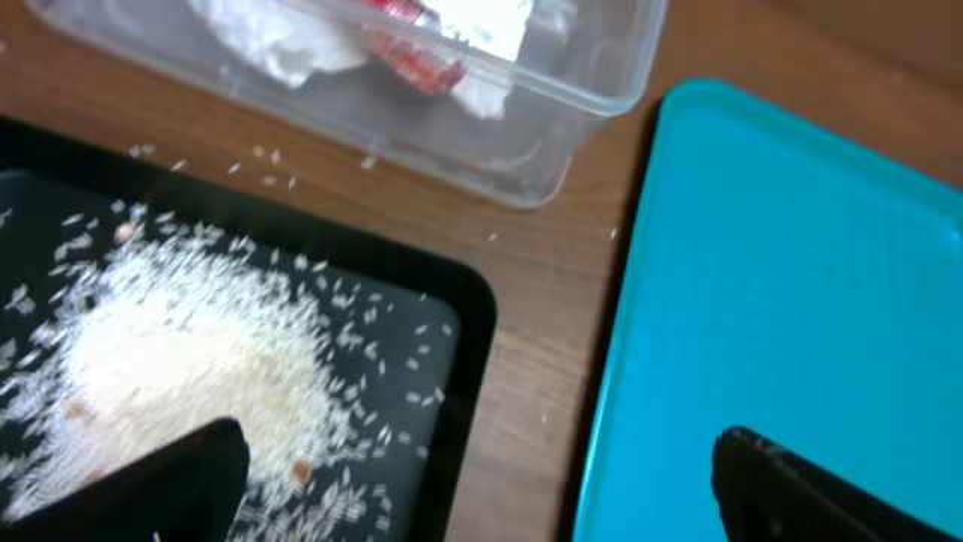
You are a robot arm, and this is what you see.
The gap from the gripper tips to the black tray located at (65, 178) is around 11 inches.
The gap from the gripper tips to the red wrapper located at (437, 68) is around 7 inches.
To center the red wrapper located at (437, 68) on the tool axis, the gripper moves 1 inch to the left and 2 inches up.
